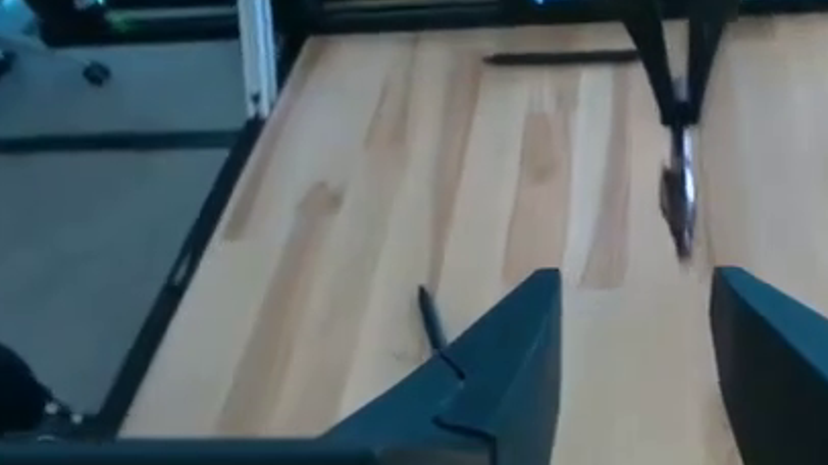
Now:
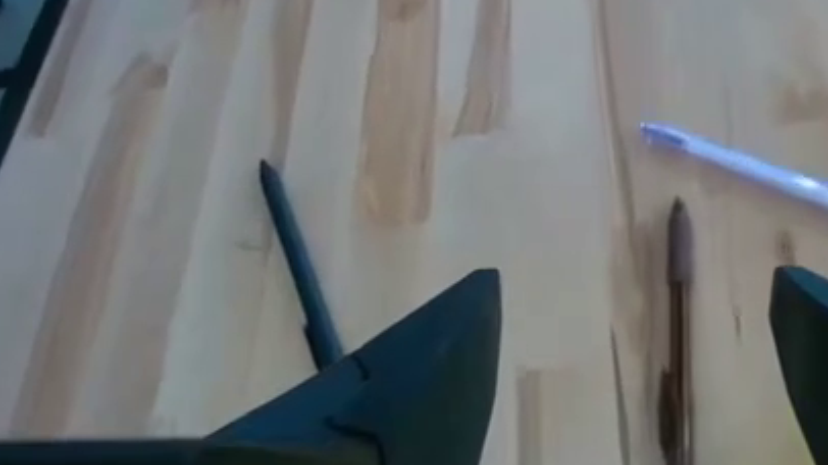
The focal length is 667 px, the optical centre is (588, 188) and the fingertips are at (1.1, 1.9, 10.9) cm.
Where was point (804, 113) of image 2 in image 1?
out of view
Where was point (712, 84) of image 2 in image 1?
[793, 272]
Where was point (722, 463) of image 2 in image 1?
out of view
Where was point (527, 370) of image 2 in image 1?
out of view
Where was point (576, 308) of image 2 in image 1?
[675, 449]
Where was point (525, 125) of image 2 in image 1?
[638, 286]
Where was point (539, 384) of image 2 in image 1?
out of view
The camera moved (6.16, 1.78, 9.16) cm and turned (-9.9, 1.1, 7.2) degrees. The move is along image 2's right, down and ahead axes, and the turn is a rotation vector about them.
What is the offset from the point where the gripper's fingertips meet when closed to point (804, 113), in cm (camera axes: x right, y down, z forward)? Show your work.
In image 1: out of view, so can't triangulate
Estimated depth ~ 33.5 cm
Right of the camera = (x - centre x) * depth / focal length = (804 - 588) * 33.5 / 667 = 10.8 cm
Down from the camera = (y - centre y) * depth / focal length = (113 - 188) * 33.5 / 667 = -3.8 cm
From the fingertips = (right, down, depth) - fingertips = (10.8, -3.8, 33.5) - (1.1, 1.9, 10.9) = (9.7, -5.7, 22.6) cm
Between the fingers? no
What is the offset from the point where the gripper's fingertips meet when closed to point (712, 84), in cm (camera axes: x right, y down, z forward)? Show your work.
In image 1: (793, 272)
Lens distortion: small
Without the rotation = (793, 272) rotated by (9.9, -1.1, -7.2) degrees = (780, 131)
Parallax in x = 780 - 712 = 68 px
Pixels from centre = 780 - 588 = 192 px
Depth = (focal length * move right - pixels from centre * move ahead) / parallax = (667 * 6.16 - 192 * 9.16) / 68 = (4108.72 - 1758.72) / 68 = 2350 / 68 = 34.6 cm
Right of the camera = (x - centre x) * depth / focal length = (712 - 588) * 34.6 / 667 = 6.4 cm
Down from the camera = (y - centre y) * depth / focal length = (84 - 188) * 34.6 / 667 = -5.4 cm
From the fingertips = (right, down, depth) - fingertips = (6.4, -5.4, 34.6) - (1.1, 1.9, 10.9) = (5.3, -7.3, 23.7) cm
Between the fingers? no
